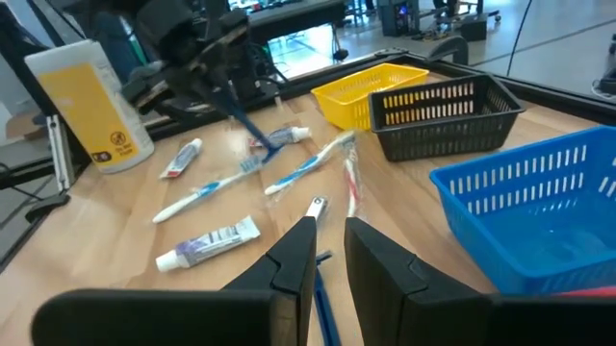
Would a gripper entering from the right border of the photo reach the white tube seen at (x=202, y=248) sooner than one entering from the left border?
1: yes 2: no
2

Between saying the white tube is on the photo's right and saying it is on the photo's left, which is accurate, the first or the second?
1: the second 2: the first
1

